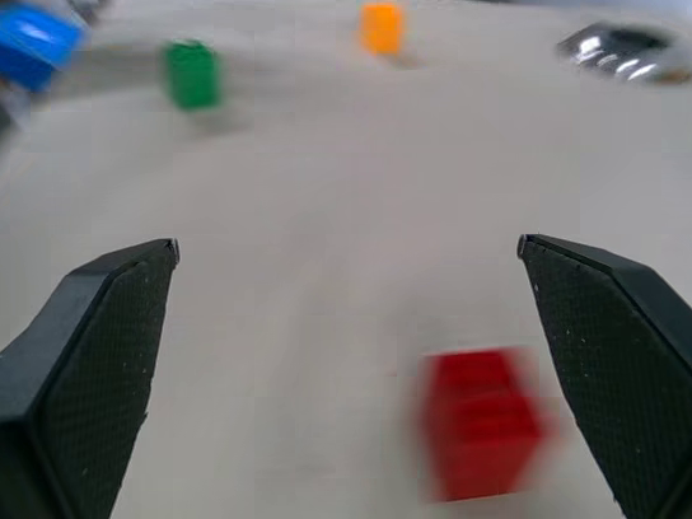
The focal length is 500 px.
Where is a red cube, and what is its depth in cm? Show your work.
Pixel: (484, 433)
Edge pixels: (470, 352), (494, 494)
Apparent span = √((494 - 470)² + (494 - 352)²) = 144 px
Physical span ≈ 4.5 cm
Distance = focal length × physical span / apparent span = 500 × 4.5 / 144 = 15.6 cm
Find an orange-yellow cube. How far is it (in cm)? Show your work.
Pixel: (382, 17)
Edge pixels: (382, 3), (382, 54)
Apparent span = 54 - 3 = 51 px
Physical span ≈ 4.7 cm
Distance = focal length × physical span / apparent span = 500 × 4.7 / 51 = 46.1 cm
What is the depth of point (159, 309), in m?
0.09
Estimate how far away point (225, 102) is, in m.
0.39
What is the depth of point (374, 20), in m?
0.48
